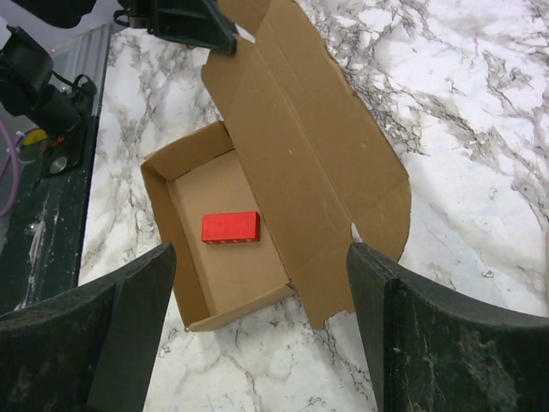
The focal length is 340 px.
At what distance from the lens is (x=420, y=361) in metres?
0.078

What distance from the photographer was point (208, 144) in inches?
15.20

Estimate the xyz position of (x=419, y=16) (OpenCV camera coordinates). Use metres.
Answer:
(0.195, -0.258, 0.452)

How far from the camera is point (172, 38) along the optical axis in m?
0.305

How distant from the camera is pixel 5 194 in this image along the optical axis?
0.517 meters

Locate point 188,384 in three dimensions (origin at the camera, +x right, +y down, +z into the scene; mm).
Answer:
(-80, 161, 304)

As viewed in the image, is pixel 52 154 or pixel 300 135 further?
pixel 52 154

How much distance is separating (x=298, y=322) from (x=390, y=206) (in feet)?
0.558

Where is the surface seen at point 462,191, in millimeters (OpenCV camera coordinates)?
(178, -15, 319)

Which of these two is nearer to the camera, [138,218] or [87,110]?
[138,218]

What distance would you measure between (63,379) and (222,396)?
257 millimetres

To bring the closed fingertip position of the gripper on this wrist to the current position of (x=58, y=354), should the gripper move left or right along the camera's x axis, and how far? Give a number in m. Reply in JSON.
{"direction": "left", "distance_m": 0.037}

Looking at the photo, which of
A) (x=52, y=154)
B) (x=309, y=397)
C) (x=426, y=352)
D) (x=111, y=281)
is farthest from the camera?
(x=52, y=154)

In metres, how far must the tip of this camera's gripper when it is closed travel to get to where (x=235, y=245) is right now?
0.212

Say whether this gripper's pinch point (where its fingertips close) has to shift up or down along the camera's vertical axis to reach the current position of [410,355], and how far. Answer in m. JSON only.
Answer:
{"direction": "down", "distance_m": 0.019}

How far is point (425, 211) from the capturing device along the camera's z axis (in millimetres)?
320

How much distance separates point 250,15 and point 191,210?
215 millimetres

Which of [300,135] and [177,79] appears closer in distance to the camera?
[300,135]

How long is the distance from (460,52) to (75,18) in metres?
0.441

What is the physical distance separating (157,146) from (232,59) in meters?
0.226

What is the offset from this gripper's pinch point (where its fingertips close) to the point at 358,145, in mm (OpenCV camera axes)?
(54, -53, 42)

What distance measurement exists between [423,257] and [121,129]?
460 millimetres

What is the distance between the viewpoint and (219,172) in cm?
40.1

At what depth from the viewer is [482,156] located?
331 millimetres

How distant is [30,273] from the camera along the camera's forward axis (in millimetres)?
423

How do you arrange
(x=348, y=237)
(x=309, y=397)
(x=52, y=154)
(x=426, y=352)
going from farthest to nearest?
1. (x=52, y=154)
2. (x=309, y=397)
3. (x=348, y=237)
4. (x=426, y=352)

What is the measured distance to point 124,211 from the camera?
0.431 metres
